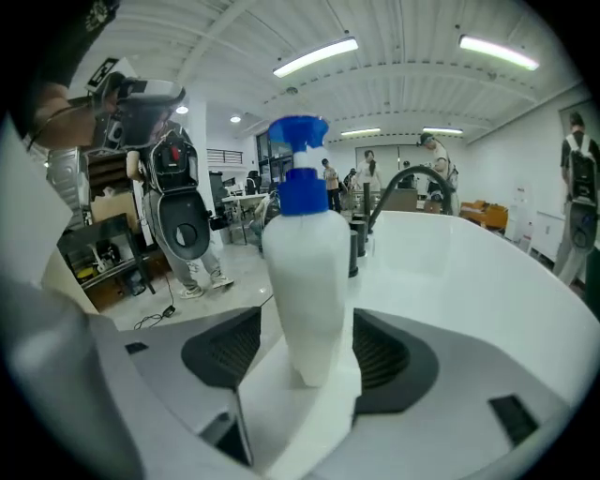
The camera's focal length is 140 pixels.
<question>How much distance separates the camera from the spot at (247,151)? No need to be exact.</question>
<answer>approx. 791 cm</answer>
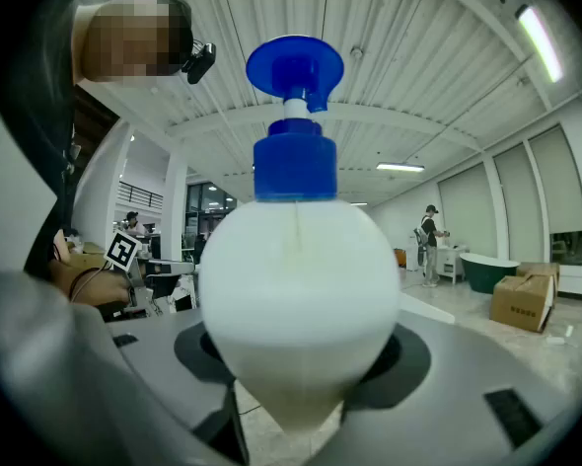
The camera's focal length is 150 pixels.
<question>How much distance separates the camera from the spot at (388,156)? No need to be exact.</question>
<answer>approx. 259 cm</answer>
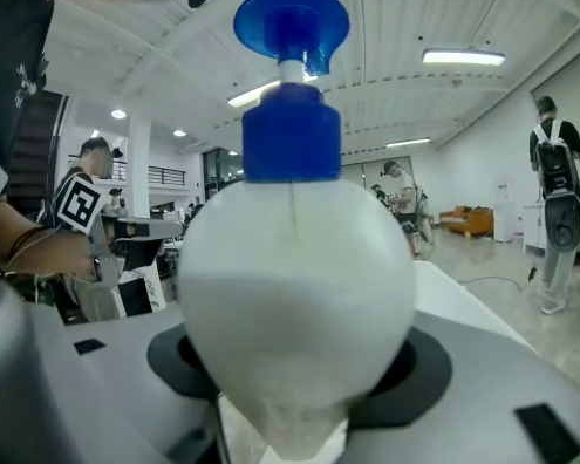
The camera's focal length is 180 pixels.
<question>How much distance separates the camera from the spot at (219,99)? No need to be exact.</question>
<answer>approx. 212 cm</answer>
